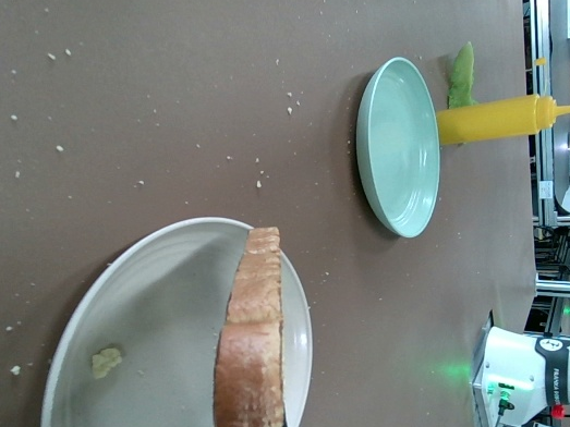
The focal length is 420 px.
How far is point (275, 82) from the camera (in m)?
0.33
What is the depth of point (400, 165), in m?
0.50
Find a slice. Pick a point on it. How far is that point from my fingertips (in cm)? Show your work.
Where the fingertips would meet: at (256, 412), depth: about 16.4 cm
Slice: at (249, 379), depth: about 11.4 cm
Ahead = object depth - fingertip depth = 11.4 - 16.4 = -5.0 cm
Right of the fingertips: about 0.1 cm
Down from the fingertips: about -2.8 cm
Straight-line distance = sqrt(ahead^2 + right^2 + down^2) = sqrt((-5.0)^2 + 0.1^2 + (-2.8)^2) = 5.7 cm
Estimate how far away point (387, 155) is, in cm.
47.2
